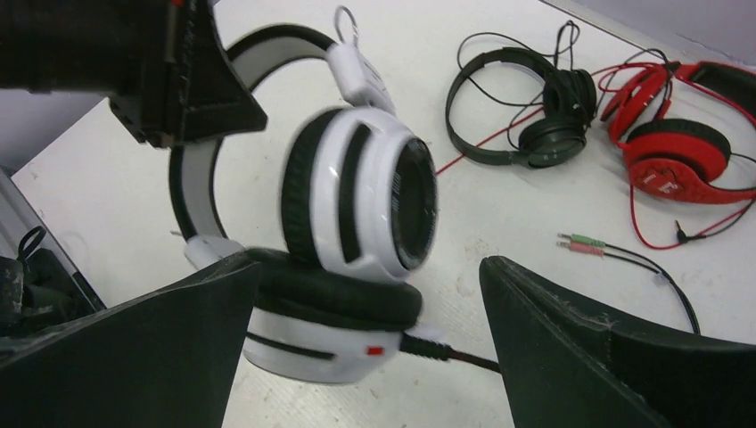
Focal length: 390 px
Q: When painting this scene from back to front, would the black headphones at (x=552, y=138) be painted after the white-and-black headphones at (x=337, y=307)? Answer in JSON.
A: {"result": "no"}
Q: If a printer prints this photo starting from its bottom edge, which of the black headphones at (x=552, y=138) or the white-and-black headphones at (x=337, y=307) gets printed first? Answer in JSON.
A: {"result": "the white-and-black headphones"}
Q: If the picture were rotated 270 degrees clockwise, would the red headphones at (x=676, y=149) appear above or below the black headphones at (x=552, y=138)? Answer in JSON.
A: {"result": "above"}
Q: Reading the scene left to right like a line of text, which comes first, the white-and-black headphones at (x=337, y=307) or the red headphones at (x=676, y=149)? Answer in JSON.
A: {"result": "the white-and-black headphones"}
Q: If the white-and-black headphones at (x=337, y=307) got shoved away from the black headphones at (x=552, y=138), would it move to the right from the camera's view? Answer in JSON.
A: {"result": "no"}
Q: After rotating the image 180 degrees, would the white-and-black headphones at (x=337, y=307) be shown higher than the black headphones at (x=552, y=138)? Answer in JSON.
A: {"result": "yes"}
